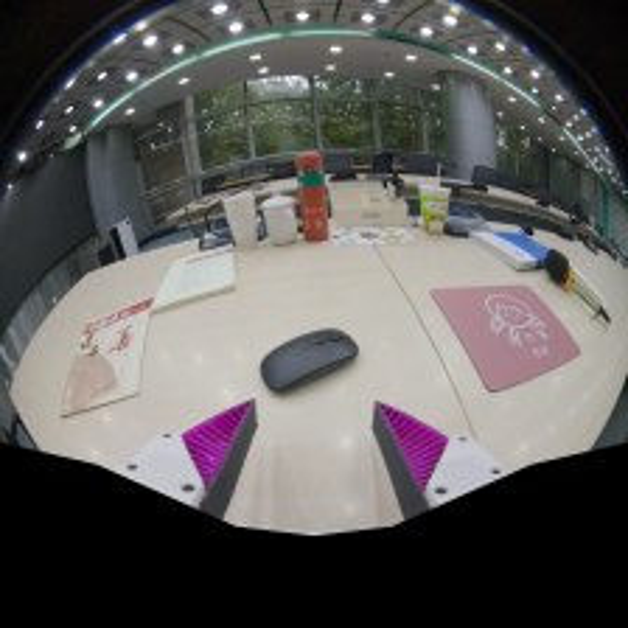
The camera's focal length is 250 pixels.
### Give an estimate of the overall length of the small dark mouse located at 304,357. Measure in millimeters.
105 millimetres

